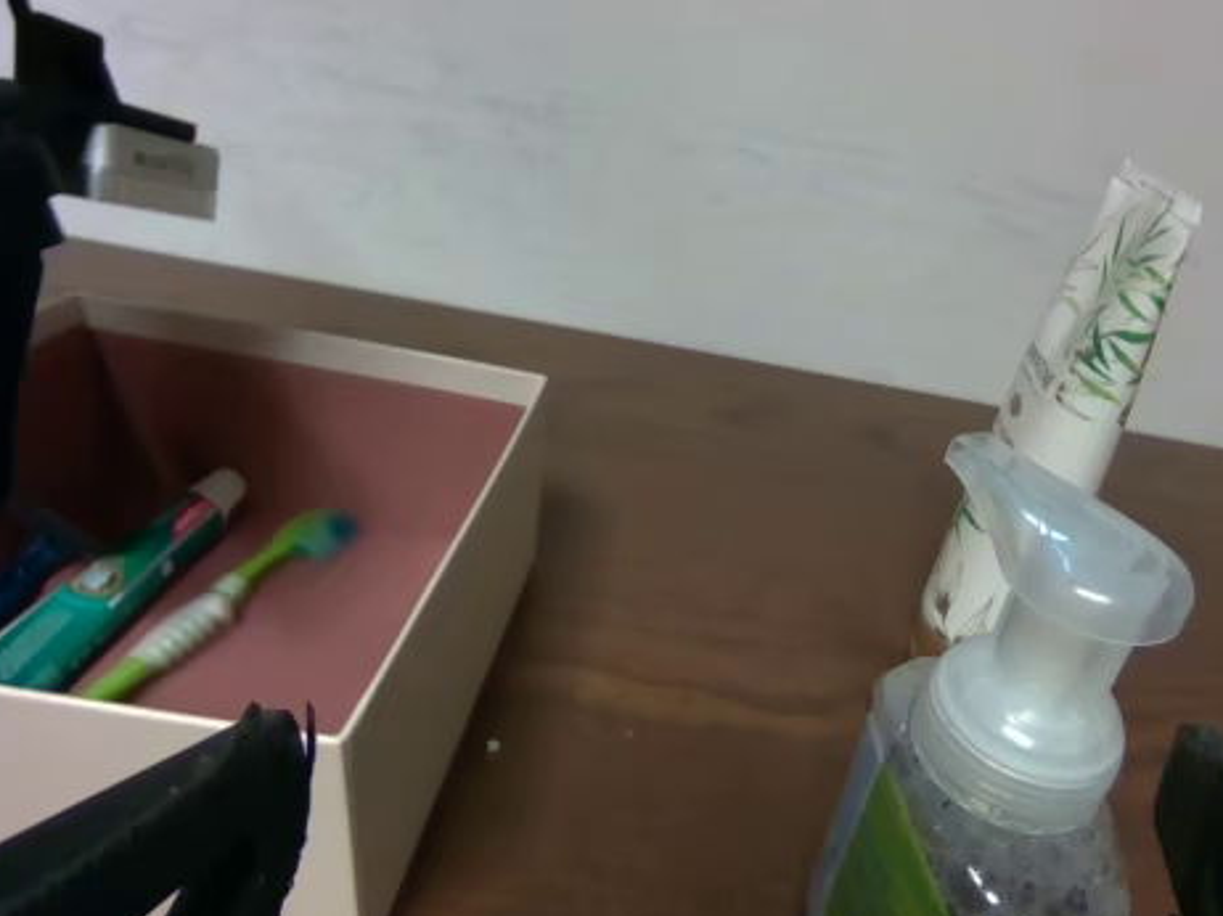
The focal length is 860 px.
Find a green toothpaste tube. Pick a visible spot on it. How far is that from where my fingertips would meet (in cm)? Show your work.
Where the fingertips would meet: at (729, 788), depth ≈ 9.5 cm
Green toothpaste tube: at (35, 657), depth ≈ 27.6 cm
Forward = object depth − fingertip depth = 27.6 − 9.5 = 18.1 cm
Right of the fingertips ≈ -22.6 cm
Down from the fingertips ≈ 2.5 cm
Straight-line distance = √(forward² + right² + down²) = √(18.1² + (-22.6)² + 2.5²) = 29.1 cm
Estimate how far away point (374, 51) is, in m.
0.528
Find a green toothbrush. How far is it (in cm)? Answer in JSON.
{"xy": [311, 538], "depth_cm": 36.4}
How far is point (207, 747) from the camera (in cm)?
8.0
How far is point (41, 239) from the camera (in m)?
0.215
